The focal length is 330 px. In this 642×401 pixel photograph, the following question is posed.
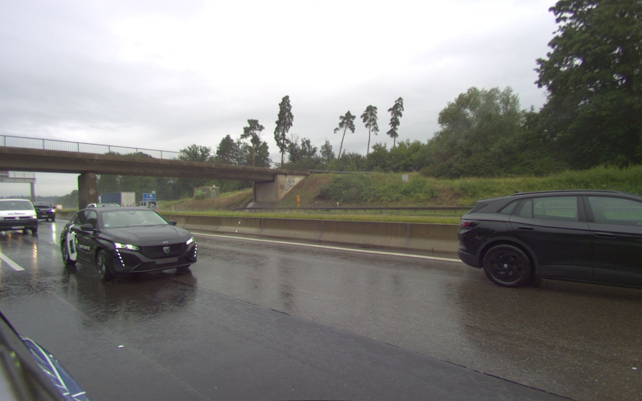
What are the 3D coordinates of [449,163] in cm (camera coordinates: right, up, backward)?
(1792, 462, -4478)

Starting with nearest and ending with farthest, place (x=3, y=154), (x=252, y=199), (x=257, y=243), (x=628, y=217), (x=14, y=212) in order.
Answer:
(x=628, y=217) < (x=257, y=243) < (x=14, y=212) < (x=3, y=154) < (x=252, y=199)

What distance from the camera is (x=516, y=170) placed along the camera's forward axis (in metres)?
40.5

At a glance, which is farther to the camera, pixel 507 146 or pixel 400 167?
pixel 400 167

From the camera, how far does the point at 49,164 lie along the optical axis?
1251 inches

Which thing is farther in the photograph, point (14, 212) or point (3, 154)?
point (3, 154)

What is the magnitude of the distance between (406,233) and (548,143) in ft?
134

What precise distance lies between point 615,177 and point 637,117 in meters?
11.9

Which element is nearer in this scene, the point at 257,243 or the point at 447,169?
the point at 257,243

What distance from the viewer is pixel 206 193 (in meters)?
73.1

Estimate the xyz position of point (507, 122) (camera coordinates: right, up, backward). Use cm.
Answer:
(2385, 927, -4155)

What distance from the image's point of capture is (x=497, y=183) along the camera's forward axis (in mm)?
34192

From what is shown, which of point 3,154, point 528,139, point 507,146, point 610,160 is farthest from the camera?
point 528,139

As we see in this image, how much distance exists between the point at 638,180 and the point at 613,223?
30542mm

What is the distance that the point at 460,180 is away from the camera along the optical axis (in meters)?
41.2

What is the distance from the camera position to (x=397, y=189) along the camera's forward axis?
4113 cm

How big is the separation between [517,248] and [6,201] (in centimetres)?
2458

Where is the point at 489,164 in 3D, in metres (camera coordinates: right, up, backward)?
(21.49, 4.20, -41.39)

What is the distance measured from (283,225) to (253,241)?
1.51 meters

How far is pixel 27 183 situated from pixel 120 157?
45.4m

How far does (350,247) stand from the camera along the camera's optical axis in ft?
37.2

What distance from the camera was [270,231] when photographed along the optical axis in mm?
14448

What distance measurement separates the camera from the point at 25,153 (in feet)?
96.3
